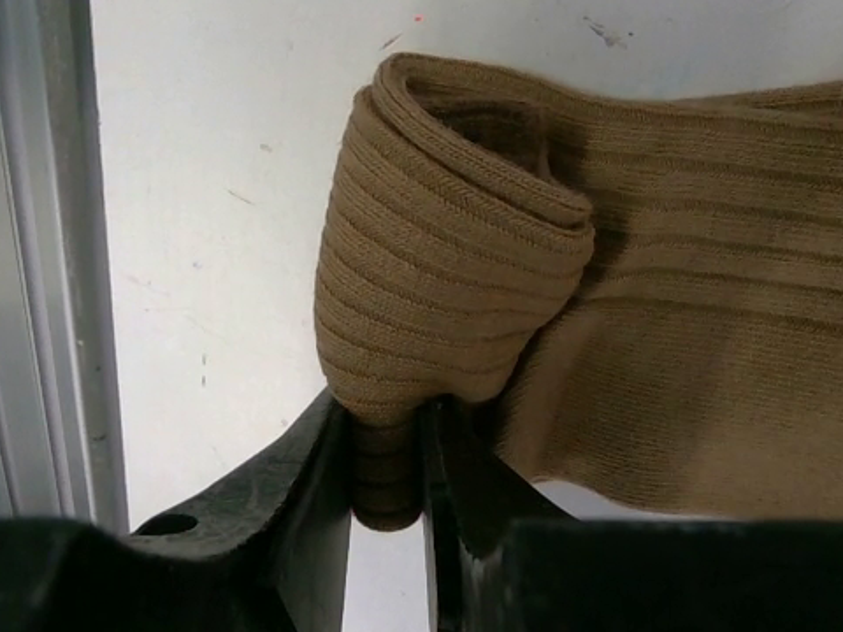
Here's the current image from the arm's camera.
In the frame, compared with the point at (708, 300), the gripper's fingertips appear lower.
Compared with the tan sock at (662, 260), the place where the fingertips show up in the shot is lower.
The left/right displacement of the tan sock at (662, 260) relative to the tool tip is 2in to the right.
